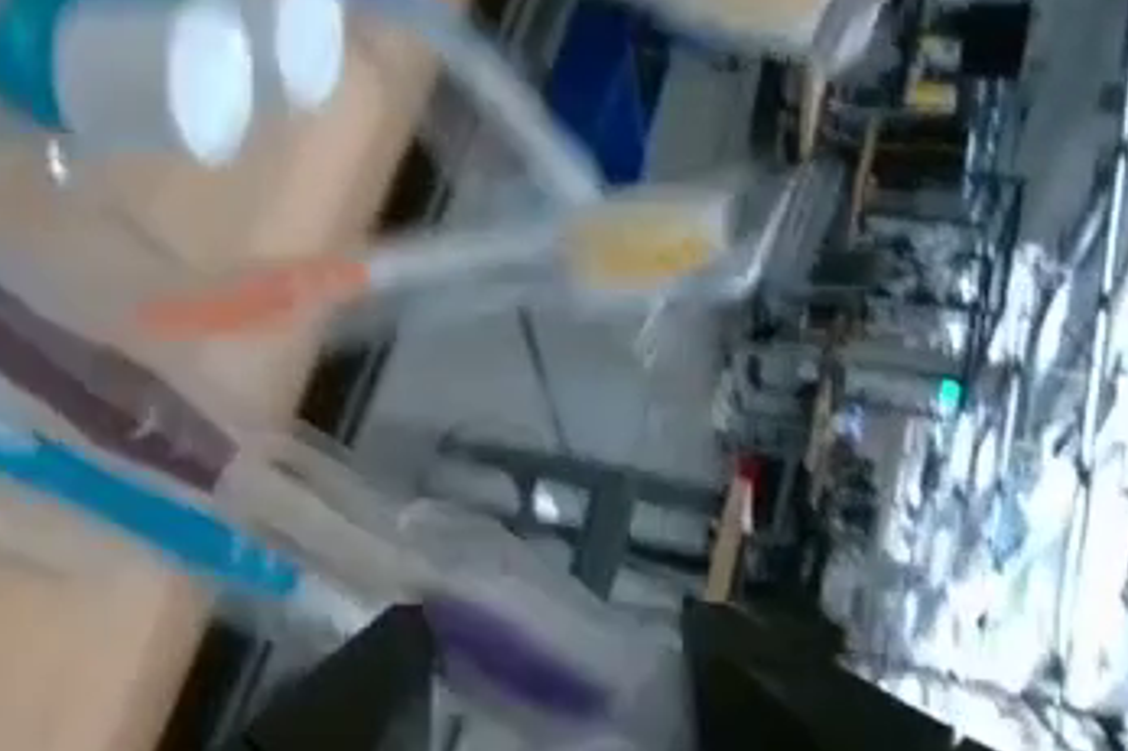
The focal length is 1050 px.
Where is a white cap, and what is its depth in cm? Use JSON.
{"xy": [147, 50], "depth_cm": 15.1}
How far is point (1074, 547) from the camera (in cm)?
352.4
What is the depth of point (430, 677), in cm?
9.2
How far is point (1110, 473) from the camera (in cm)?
354.4
